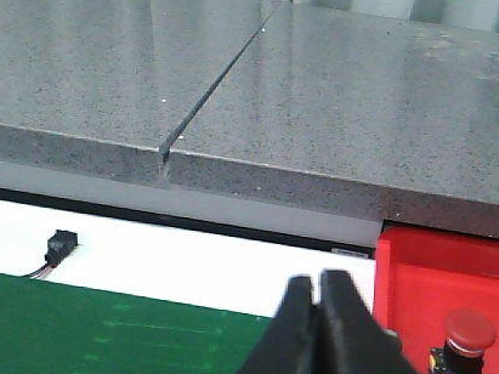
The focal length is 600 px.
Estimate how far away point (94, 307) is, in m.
0.417
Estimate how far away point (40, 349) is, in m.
0.381
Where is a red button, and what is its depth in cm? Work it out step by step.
Position in the image: (470, 330)
Edges: (446, 332), (495, 332)
Apparent size = 495 - 446 = 49 px
True size ≈ 3.6 cm
Distance = focal length × true size / apparent size = 600 × 3.6 / 49 = 44.1 cm
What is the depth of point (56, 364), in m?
0.372
